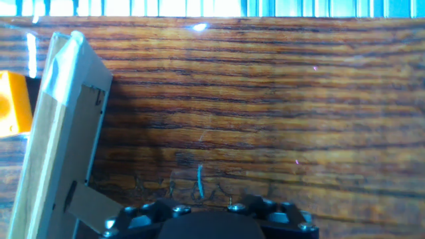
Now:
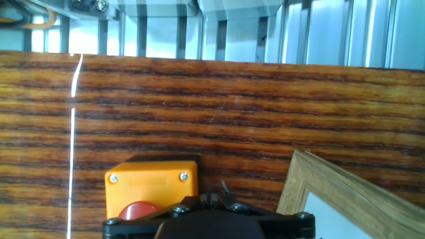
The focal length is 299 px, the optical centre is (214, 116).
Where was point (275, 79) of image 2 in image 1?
[87, 26]
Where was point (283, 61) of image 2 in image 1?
[92, 13]
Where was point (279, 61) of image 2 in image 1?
[89, 14]
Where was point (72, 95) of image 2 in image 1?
out of view
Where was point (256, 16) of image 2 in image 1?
out of view
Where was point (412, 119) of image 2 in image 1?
[181, 50]
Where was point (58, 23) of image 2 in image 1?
out of view
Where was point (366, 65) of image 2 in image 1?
[148, 15]
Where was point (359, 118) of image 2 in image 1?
[146, 51]
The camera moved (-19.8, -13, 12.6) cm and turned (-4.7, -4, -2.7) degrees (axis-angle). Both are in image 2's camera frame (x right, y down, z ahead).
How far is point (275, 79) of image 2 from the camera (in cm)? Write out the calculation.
Match in image 1: (87, 26)
Lens distortion: small
With the camera's turn undone = (87, 26) rotated by (4.7, 4, 2.7) degrees = (113, -4)
Parallax in x = 113 - 275 = -162 px
Pixels from centre = 113 - 214 = -101 px
Depth = (focal length * move right - pixels from centre * move ahead) / parallax = (299 * (-19.8) - (-101) * 12.6) / (-162) = (-5920.2 - (-1272.6)) / (-162) = -4647.6 / (-162) = 28.7 cm
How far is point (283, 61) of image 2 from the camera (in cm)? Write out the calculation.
Match in image 1: (92, 13)
Lens distortion: small
With the camera's turn undone = (92, 13) rotated by (4.7, 4, 2.7) degrees = (118, -18)
Parallax in x = 118 - 283 = -165 px
Pixels from centre = 118 - 214 = -96 px
Depth = (focal length * move right - pixels from centre * move ahead) / parallax = (299 * (-19.8) - (-96) * 12.6) / (-165) = (-5920.2 - (-1209.6)) / (-165) = -4710.6 / (-165) = 28.5 cm
